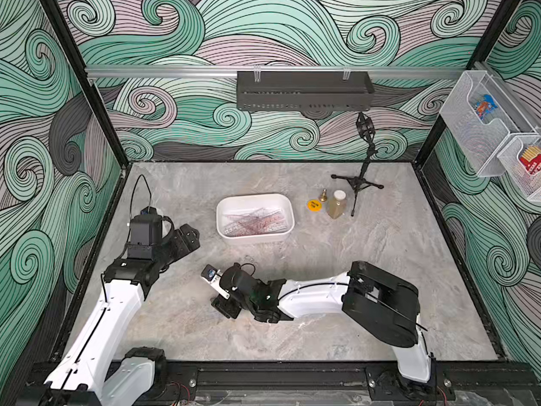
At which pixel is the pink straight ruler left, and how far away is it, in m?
(275, 222), 1.044 m
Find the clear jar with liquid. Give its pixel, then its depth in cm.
(337, 203), 100.5 cm
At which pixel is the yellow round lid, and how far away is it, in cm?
(313, 205), 110.0 cm
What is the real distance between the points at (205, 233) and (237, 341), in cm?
34.8
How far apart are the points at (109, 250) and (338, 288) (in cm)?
75.6
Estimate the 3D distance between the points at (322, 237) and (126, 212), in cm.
67.5
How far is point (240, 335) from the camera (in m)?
0.82
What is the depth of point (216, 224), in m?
0.98
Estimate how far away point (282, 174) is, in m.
1.21
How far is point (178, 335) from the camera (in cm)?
82.2
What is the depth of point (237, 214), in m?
1.06
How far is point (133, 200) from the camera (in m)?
1.15
